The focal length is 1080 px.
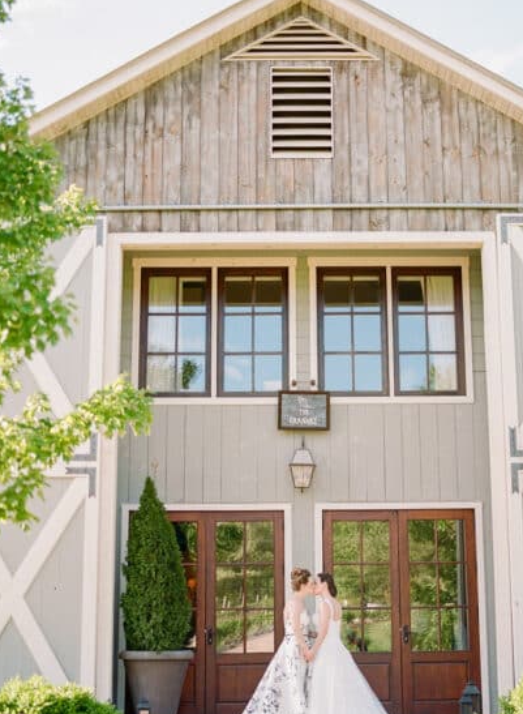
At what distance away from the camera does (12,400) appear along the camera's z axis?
1039cm

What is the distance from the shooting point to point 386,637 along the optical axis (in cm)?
1089

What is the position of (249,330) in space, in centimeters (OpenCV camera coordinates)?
(-12, -28, 1145)

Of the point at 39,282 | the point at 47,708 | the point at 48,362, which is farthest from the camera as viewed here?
the point at 48,362

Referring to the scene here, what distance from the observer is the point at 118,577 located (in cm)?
1082

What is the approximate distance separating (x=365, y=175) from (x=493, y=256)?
1497 mm

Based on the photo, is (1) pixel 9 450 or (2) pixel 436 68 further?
(2) pixel 436 68

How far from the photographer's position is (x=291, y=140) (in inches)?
426

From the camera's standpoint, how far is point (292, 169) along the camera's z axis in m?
10.7

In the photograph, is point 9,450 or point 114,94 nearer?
point 9,450

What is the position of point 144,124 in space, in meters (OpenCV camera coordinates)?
(-1.18, -2.34, 10.83)

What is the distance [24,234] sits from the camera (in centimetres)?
624

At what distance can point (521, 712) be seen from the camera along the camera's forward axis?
818 centimetres

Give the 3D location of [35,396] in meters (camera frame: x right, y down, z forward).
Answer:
(-1.47, 0.25, 7.09)

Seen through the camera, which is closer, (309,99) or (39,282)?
(39,282)

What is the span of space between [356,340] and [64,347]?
3.08 m

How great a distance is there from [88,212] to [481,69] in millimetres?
5242

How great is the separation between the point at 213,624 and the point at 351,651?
1.42 meters

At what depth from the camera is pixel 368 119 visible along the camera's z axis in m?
10.8

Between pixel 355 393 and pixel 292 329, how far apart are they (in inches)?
37.1

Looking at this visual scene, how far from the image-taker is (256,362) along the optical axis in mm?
11377

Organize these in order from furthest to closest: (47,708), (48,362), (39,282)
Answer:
(48,362), (47,708), (39,282)

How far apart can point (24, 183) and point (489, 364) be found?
547 centimetres
